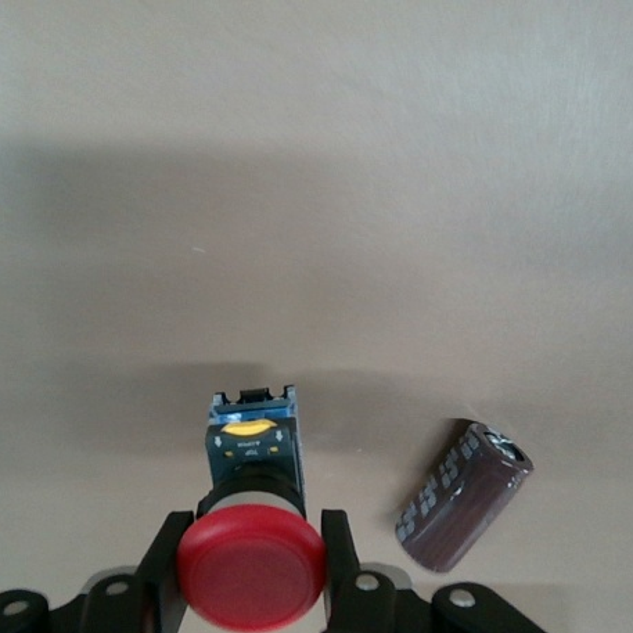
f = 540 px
Operator: In a camera frame with z pointing forward, is the z-offset from the red button at (251, 564) to the dark brown capacitor at (482, 470) negative or positive?
(1) negative
(2) positive
Robot: (2)
Operator: If the dark brown capacitor at (482, 470) were slid sideways to the nearer side edge of the photo, which edge would it reach, right or left?
(1) right
(2) left
Robot: (1)
Operator: If the arm on the image's right takes whichever of the two is further right, which does it take, the red button at (251, 564) or the dark brown capacitor at (482, 470)?
(1) the red button
(2) the dark brown capacitor
Robot: (2)
Operator: Comparing closeness to the camera, which of these claims is a mistake: the red button at (251, 564) is nearer or the dark brown capacitor at (482, 470) is nearer?
(1) the red button is nearer
(2) the dark brown capacitor is nearer
Robot: (2)
